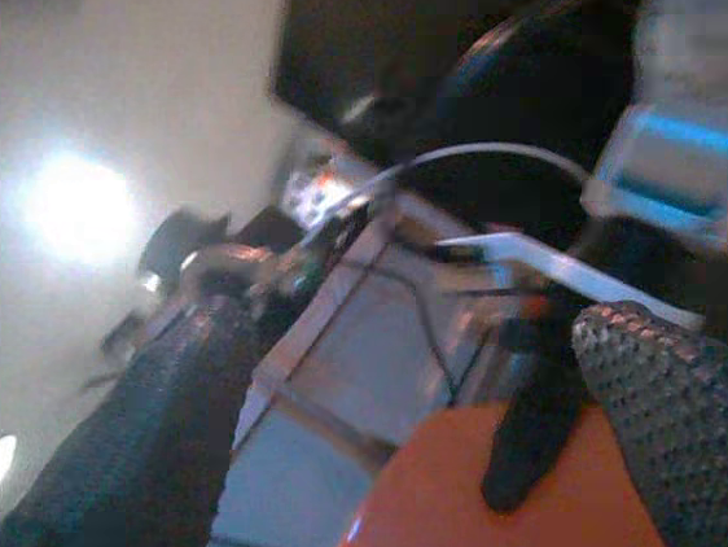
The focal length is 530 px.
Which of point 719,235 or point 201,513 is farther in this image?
point 719,235

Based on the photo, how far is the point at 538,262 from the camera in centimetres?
21.2

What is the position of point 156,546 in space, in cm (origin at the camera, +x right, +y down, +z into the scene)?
(-2.5, 3.3, 6.3)

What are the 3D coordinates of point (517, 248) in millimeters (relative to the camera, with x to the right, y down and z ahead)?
(65, -10, 218)

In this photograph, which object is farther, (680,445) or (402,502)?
(402,502)

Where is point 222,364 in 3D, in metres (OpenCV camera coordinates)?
(-0.023, 0.015, 0.084)

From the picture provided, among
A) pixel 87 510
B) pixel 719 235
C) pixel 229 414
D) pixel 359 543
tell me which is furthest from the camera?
pixel 359 543

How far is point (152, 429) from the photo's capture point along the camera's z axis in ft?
0.21

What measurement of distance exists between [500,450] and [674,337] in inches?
7.59

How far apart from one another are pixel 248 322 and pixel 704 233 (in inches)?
7.04

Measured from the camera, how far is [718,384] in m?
0.07

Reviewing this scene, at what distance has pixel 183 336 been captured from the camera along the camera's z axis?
0.261ft

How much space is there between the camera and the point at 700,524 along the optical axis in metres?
0.07

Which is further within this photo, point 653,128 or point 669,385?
point 653,128

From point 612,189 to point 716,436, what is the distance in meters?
0.17

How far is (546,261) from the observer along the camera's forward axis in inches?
8.25

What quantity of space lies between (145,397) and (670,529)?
0.245ft

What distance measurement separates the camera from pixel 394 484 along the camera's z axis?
281 millimetres

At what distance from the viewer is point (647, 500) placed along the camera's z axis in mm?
77

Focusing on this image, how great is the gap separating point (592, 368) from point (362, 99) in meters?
0.63

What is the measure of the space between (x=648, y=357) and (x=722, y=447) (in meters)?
0.02

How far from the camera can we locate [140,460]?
0.06 m

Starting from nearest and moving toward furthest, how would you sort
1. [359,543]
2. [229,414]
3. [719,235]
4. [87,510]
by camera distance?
[87,510], [229,414], [719,235], [359,543]
